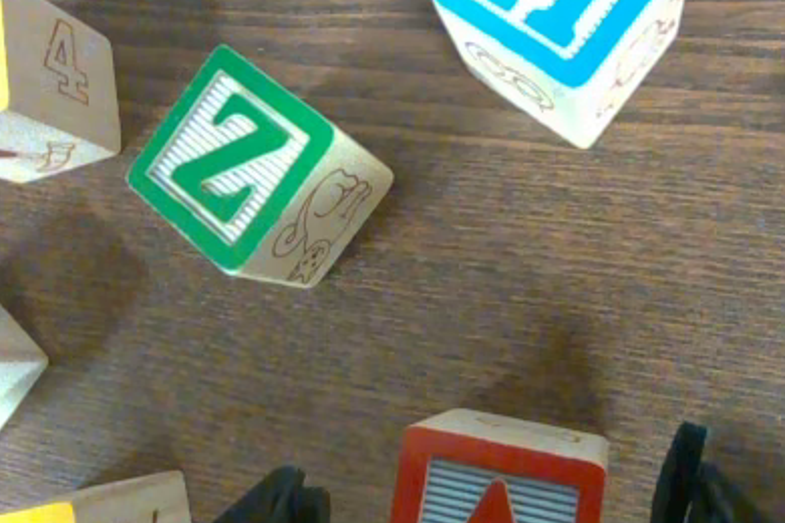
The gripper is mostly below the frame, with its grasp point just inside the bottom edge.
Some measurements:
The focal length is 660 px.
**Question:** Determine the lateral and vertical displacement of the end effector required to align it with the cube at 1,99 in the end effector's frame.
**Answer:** left by 8.7 centimeters and up by 4.9 centimeters

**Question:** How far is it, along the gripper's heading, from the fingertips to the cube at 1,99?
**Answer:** 5.4 centimeters

